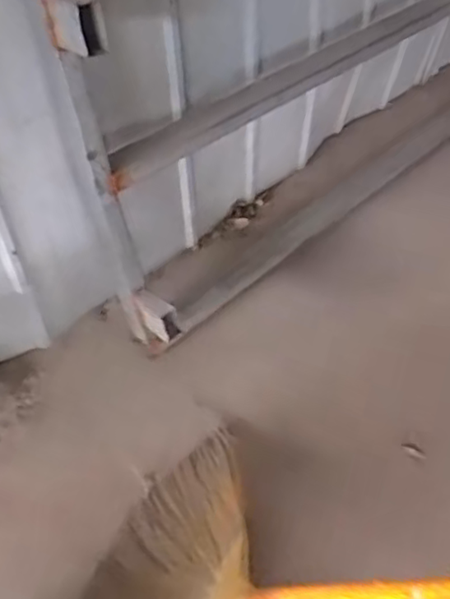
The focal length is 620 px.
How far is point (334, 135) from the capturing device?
217.4cm

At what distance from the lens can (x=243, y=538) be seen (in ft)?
3.431

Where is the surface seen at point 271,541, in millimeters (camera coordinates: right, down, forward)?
(86, 421, 1173)

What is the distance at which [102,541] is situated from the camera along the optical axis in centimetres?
125.2

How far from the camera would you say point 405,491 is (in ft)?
4.077

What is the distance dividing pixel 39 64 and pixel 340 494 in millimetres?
960

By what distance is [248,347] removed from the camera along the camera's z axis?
135.9cm

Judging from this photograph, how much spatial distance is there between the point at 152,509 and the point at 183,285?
1.811 feet

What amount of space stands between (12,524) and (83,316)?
0.464m

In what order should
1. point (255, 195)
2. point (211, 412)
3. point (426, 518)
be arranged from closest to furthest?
point (426, 518) → point (211, 412) → point (255, 195)

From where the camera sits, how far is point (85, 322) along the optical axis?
152.2 centimetres

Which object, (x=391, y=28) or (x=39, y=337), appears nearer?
(x=39, y=337)

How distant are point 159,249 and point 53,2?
40.29 inches

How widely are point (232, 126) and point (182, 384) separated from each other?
55.3 cm

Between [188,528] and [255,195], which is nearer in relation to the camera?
[188,528]

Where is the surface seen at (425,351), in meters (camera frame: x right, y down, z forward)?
(0.420, 0.104, 1.306)

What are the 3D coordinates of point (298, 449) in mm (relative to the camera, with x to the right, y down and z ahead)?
(145, 286, 1265)

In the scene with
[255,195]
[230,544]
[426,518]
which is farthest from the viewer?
[255,195]

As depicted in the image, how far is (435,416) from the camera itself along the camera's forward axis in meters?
1.280

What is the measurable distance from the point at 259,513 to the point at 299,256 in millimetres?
710

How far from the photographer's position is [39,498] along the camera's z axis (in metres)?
1.290

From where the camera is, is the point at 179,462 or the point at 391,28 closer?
the point at 179,462

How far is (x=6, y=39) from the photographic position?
100.3cm
